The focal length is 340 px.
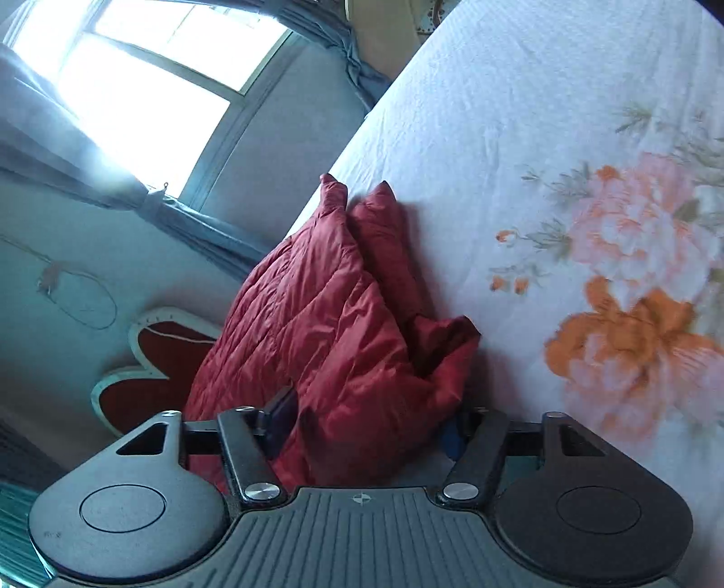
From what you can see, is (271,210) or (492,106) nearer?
(492,106)

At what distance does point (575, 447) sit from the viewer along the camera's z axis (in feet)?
0.223

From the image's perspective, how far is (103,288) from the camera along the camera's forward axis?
1.125 meters

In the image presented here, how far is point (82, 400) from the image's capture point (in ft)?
4.287

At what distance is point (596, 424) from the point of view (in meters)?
0.085

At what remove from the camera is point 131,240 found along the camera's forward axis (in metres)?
1.091

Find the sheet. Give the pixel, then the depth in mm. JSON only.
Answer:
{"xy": [543, 136], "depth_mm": 139}

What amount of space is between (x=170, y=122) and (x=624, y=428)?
1.418 metres

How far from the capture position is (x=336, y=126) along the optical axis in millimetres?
1132

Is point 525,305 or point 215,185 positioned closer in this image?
point 525,305

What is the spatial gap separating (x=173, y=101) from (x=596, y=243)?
1378 millimetres

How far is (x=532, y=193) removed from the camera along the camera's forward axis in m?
0.139

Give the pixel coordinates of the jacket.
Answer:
(326, 326)

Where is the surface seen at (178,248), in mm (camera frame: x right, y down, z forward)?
(-725, -253, 1179)

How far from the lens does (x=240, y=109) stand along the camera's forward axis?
1.018 metres

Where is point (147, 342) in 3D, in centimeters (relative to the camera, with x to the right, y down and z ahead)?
(-94.7, 13.2, 127.0)

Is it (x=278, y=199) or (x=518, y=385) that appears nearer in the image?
(x=518, y=385)

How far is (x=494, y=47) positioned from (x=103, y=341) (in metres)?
1.702

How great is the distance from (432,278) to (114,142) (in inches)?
54.77
